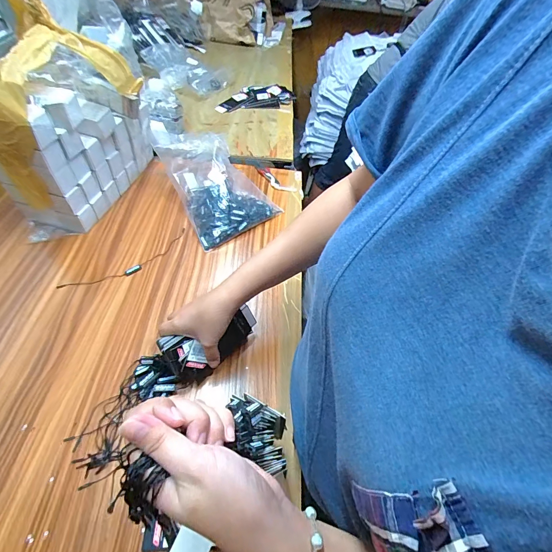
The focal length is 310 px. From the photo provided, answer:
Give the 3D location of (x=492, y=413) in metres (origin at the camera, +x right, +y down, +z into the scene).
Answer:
(0.093, 0.059, 0.135)

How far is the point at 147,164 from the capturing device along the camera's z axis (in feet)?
2.446

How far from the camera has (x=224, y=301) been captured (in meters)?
0.388

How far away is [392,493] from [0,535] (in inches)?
16.68

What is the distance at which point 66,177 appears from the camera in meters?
0.526

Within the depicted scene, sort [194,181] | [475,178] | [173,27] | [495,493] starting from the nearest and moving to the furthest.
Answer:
[495,493], [475,178], [194,181], [173,27]

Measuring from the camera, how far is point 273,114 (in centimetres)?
94.5

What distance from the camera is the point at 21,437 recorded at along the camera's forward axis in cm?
38.4

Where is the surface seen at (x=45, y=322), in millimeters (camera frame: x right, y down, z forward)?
(-353, 72, 481)

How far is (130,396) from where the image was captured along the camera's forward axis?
422mm

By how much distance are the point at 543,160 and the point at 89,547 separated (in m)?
0.498

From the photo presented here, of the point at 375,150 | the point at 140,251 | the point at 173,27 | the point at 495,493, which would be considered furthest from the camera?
the point at 173,27

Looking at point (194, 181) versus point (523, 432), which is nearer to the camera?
point (523, 432)

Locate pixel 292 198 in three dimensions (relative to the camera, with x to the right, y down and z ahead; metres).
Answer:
(0.038, -0.178, 0.720)

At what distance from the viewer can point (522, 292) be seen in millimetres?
131

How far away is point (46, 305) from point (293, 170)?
593 millimetres

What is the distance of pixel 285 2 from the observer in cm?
160.3

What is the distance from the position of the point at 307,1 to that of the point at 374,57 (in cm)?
46.3

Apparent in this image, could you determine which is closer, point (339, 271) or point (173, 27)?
point (339, 271)

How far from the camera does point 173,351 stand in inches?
16.12

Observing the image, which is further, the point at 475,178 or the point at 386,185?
the point at 386,185

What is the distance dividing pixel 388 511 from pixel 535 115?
0.189m

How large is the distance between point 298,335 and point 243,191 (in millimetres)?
346
